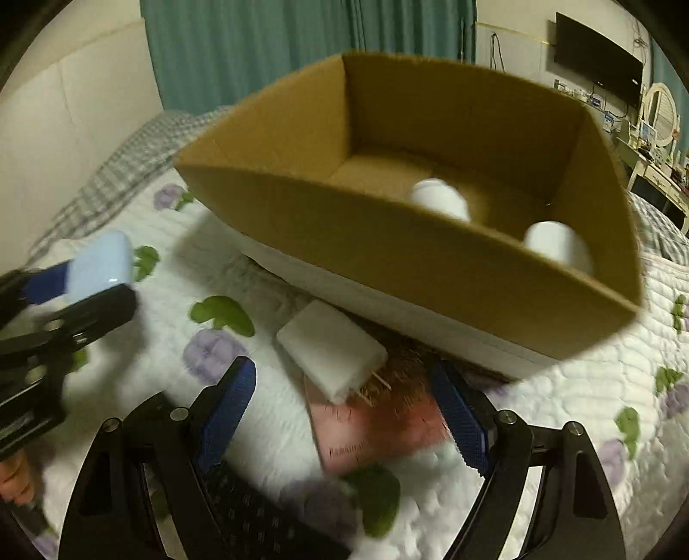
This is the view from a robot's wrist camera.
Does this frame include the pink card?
yep
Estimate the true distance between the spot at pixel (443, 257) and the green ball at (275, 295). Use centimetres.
no green ball in this image
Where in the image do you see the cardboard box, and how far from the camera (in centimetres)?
(388, 242), 7.9cm
